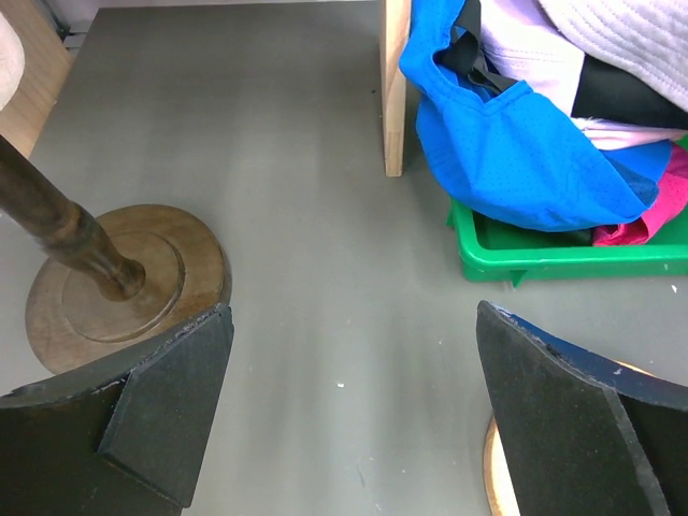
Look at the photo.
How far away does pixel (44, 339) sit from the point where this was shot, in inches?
Around 12.0 inches.

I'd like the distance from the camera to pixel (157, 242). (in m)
Around 0.335 meters.

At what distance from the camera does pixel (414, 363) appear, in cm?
Around 31.2 centimeters.

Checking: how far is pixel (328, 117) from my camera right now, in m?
Around 0.435 meters.

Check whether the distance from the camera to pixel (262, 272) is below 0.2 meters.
No.

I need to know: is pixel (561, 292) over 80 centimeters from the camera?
No.

